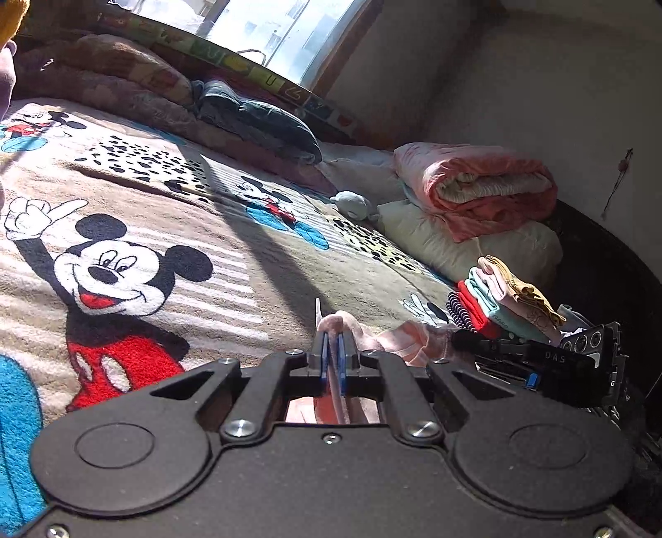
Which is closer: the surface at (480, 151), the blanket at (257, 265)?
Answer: The blanket at (257, 265)
